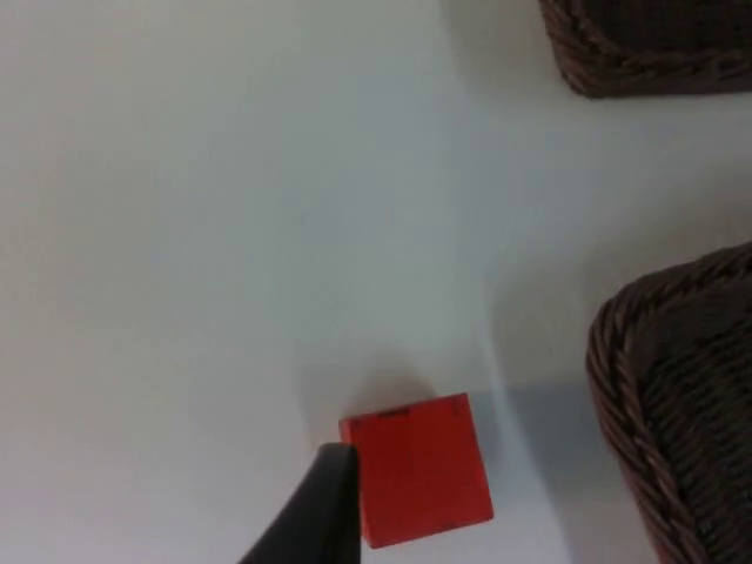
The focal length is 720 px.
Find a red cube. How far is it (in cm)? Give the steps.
Pixel: (424, 484)
Opposite edges: (402, 407), (430, 533)
Apparent span = sqrt((430 - 402)^2 + (533 - 407)^2) = 129 px
Physical span: about 4.7 cm
Distance = focal length * physical span / apparent span = 720 * 4.7 / 129 = 26.2 cm
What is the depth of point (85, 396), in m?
0.310
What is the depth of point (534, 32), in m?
0.377
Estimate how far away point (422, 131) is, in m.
0.357
